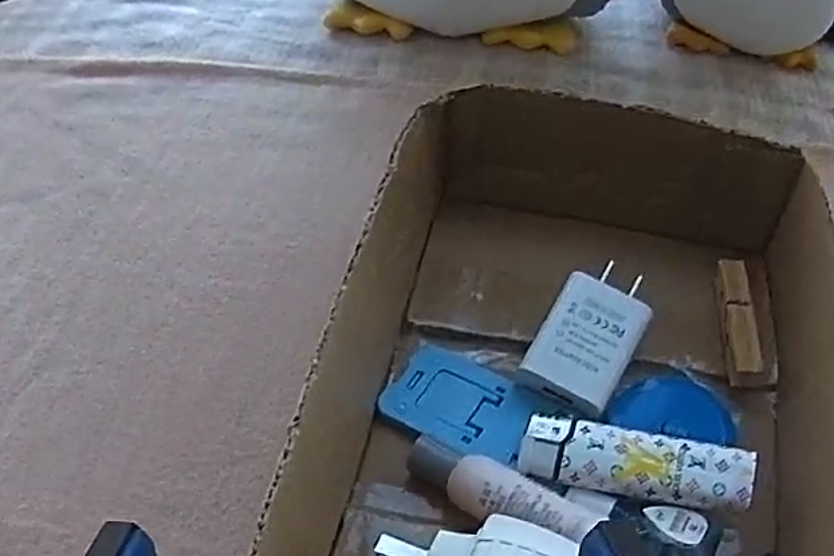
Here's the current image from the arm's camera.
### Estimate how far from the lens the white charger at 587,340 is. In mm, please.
294 millimetres.

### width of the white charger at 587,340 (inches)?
1.4 inches.

